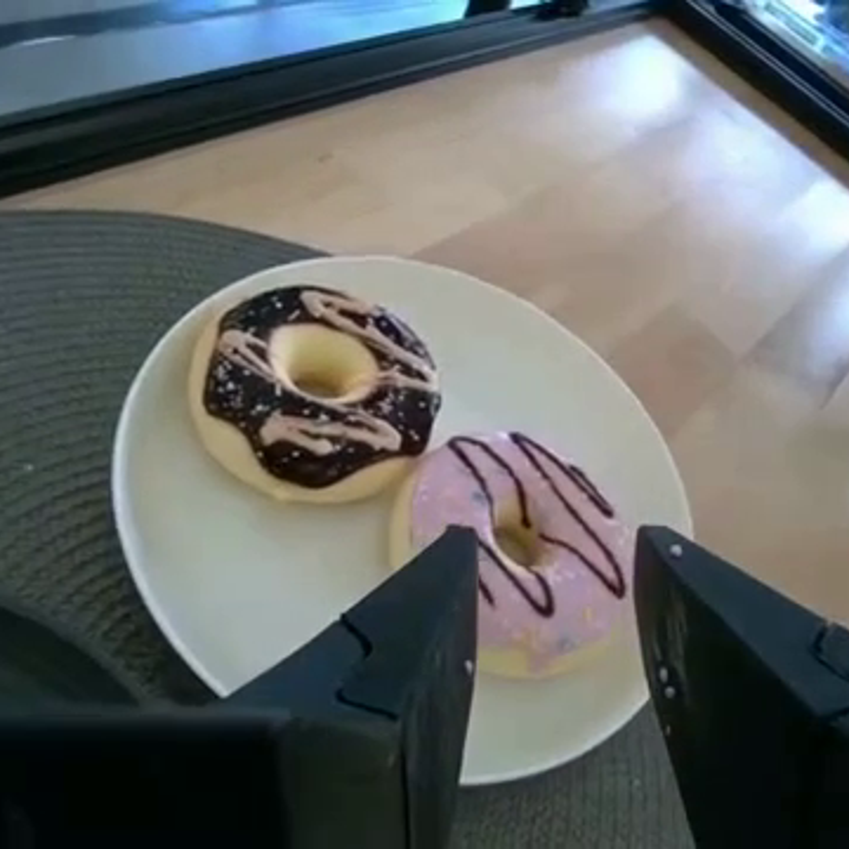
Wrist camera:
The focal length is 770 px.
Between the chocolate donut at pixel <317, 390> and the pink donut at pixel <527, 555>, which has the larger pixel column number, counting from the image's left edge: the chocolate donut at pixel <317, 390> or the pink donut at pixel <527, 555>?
the pink donut
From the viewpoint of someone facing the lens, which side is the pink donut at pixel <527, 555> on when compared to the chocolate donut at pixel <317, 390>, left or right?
left
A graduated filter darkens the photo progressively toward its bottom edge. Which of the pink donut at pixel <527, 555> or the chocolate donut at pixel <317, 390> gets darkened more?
the pink donut
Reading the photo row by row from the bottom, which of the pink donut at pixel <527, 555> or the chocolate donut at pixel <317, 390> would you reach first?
the pink donut
